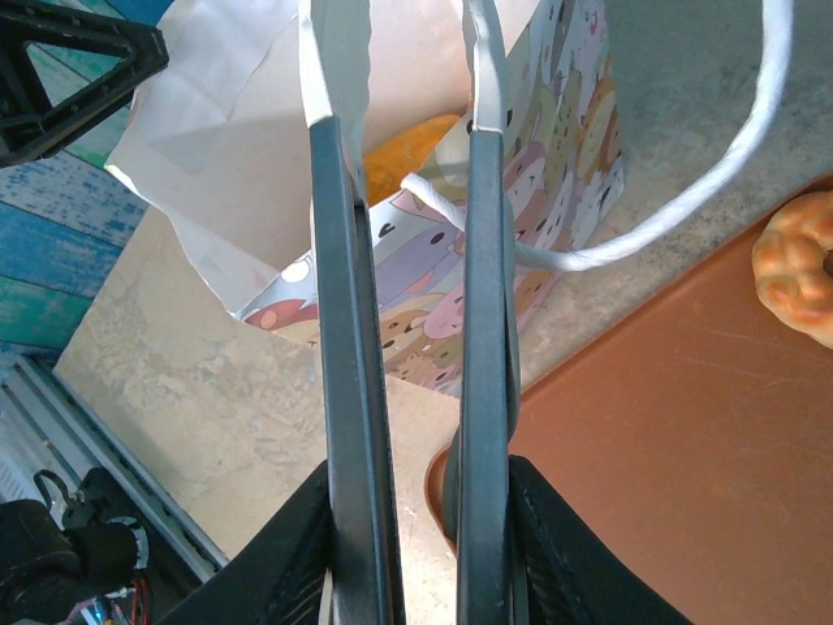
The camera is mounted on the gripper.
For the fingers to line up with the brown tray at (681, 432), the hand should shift seventeen centimetres right.
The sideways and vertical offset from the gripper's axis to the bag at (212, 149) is eleven centimetres left and three centimetres up.
